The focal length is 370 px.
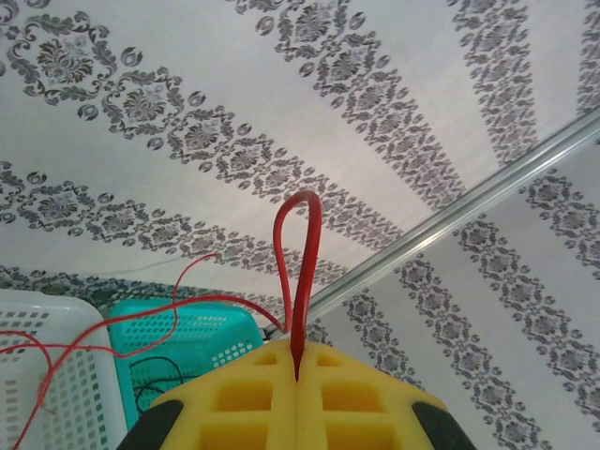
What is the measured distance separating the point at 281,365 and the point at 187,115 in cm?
27.8

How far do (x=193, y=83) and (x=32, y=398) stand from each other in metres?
0.38

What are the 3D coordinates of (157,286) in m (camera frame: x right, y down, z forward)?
(-0.192, 0.082, 0.516)

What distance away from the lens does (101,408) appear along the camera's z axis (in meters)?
0.36

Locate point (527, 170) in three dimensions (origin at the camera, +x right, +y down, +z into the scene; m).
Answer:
(0.407, -0.101, 0.637)

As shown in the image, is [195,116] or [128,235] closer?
[195,116]

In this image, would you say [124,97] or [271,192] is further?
[271,192]

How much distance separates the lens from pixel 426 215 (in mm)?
693

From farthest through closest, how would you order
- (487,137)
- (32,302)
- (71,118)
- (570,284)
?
(570,284)
(487,137)
(32,302)
(71,118)

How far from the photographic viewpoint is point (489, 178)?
662mm

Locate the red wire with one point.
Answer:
(300, 195)

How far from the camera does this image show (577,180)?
1.995ft

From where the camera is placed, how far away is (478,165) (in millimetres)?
610

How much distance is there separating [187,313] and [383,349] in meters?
0.41

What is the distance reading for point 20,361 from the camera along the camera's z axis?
1.313ft

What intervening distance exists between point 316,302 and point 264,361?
2.435ft

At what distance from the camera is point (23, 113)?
25.4 centimetres

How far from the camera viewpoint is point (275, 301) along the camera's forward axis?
75.5 cm
